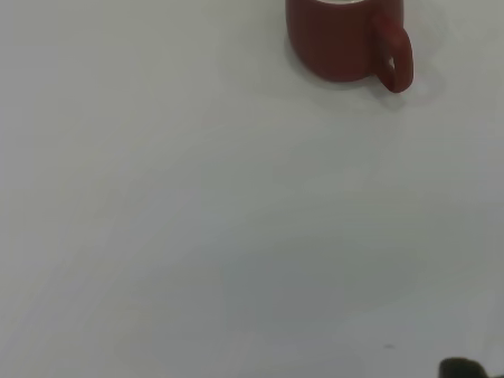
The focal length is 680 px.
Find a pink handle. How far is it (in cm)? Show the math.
Position in the image: (397, 77)
Endpoints: (391, 20), (395, 92)
Size in the image = √((395 − 391)² + (92 − 20)²) = 72 px
Actual size ≈ 5.6 cm
Distance from the camera = focal length × actual size / size in the image = 680 × 5.6 / 72 = 52.9 cm
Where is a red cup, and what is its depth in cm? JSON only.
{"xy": [345, 18], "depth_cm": 49.5}
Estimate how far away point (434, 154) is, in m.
0.53
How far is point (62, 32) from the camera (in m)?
0.58
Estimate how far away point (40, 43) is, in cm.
57.3
